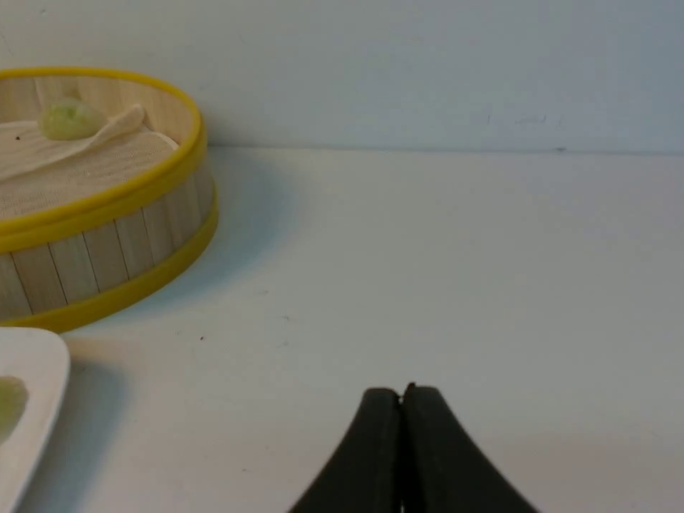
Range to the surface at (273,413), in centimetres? roughly 30.9 centimetres
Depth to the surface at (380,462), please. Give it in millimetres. roughly 87 millimetres
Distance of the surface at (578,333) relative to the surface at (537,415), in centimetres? roughly 6.9 centimetres
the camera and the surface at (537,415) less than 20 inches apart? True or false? true
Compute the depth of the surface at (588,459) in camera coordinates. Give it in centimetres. roughly 28.1 centimetres
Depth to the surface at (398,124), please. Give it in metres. roughly 0.552 metres
